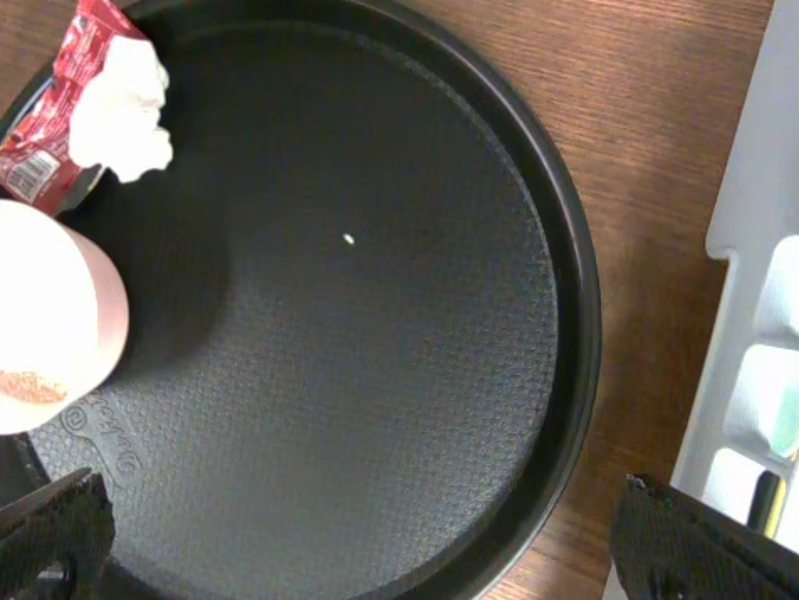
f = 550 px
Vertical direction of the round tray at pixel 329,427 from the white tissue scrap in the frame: down
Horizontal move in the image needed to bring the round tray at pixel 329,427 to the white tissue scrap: left.
